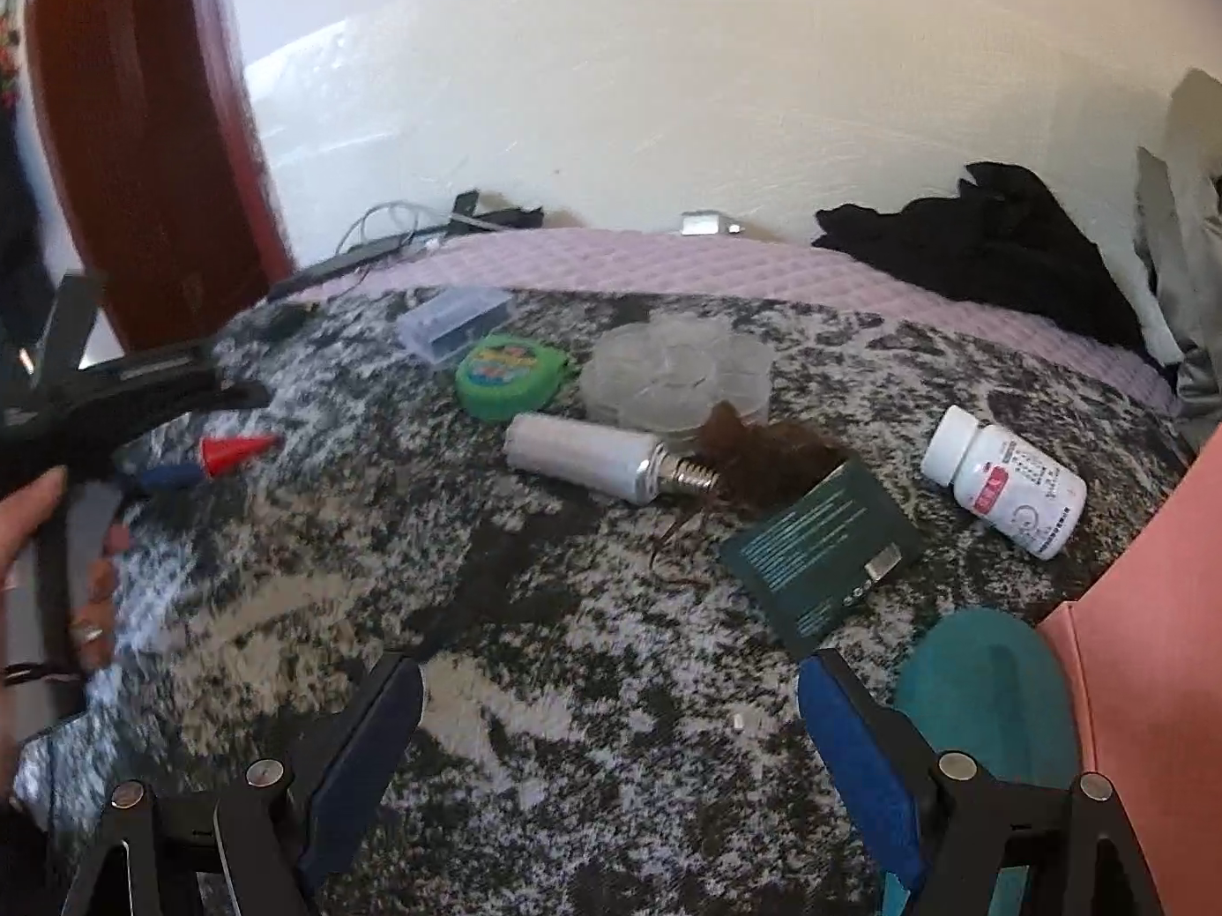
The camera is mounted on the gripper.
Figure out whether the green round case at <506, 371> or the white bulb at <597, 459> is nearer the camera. The white bulb is nearer.
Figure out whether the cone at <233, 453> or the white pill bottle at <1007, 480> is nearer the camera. The white pill bottle is nearer.
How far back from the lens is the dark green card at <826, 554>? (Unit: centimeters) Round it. Approximately 21 cm.
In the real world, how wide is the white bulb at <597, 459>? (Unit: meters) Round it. Somewhere near 0.03 m.
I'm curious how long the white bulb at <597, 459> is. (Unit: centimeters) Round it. Around 10 cm, longest side.
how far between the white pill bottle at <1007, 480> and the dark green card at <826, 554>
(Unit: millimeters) I'd say 98 mm.
